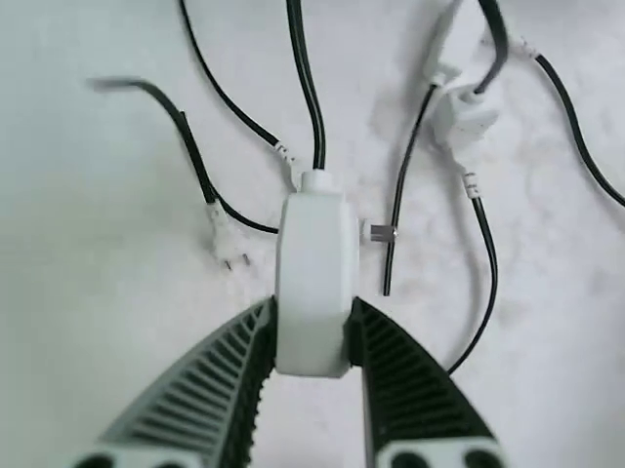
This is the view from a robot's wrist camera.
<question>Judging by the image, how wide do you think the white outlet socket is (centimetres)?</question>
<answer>2.2 cm</answer>
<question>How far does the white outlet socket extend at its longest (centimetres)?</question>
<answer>6.0 cm</answer>
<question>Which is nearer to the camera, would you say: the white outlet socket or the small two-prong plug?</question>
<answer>the white outlet socket</answer>
